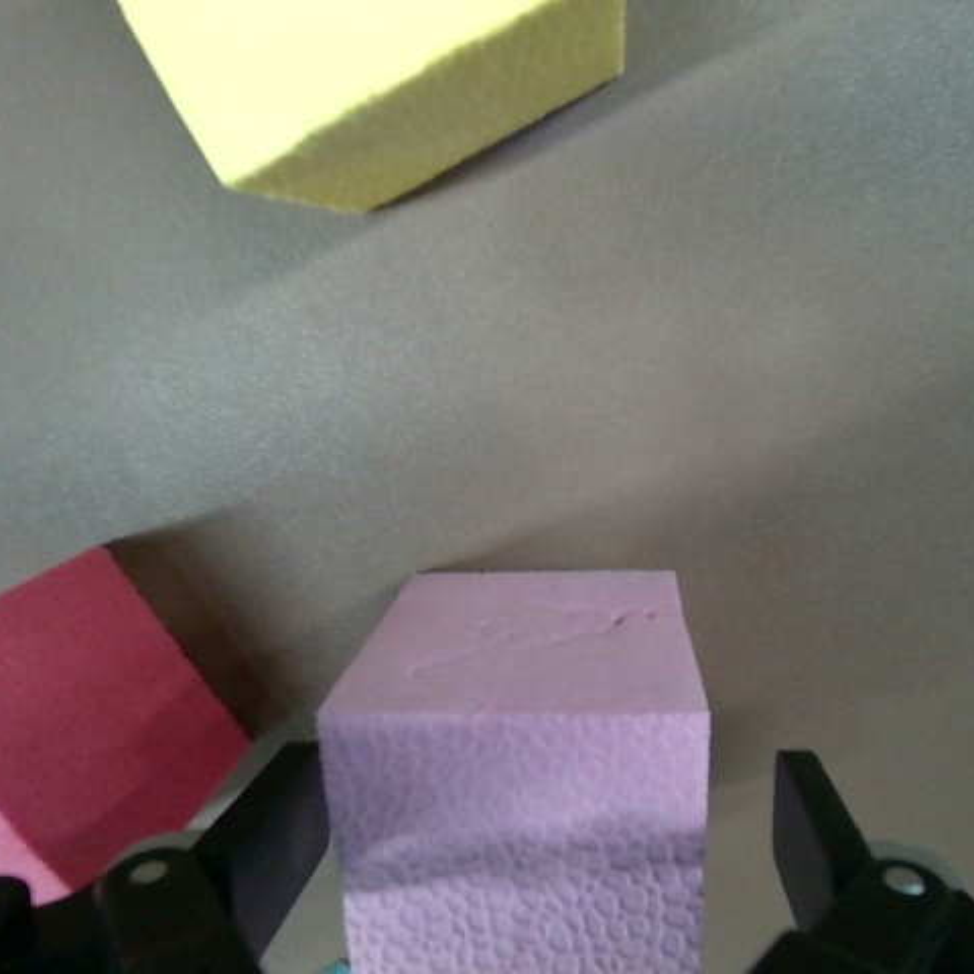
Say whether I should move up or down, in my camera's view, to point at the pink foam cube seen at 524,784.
up
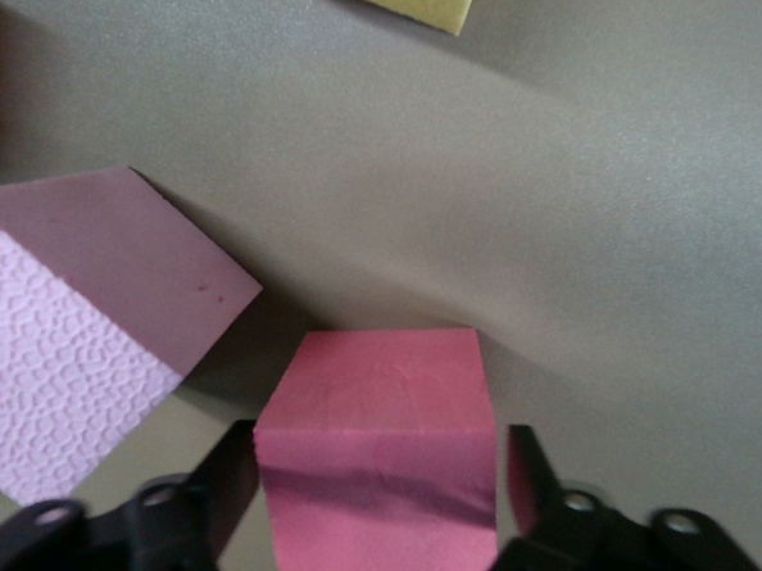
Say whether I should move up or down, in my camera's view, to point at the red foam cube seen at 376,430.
up
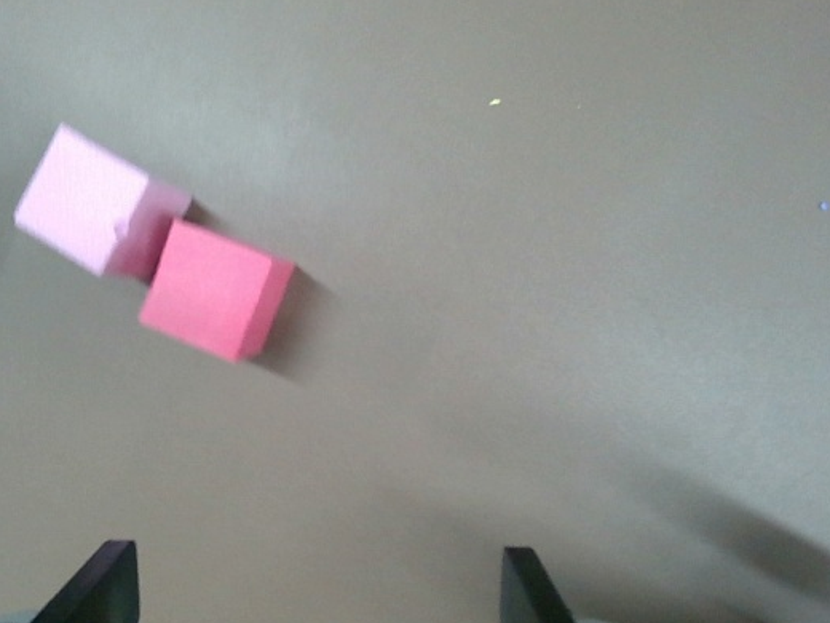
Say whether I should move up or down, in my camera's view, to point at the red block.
up
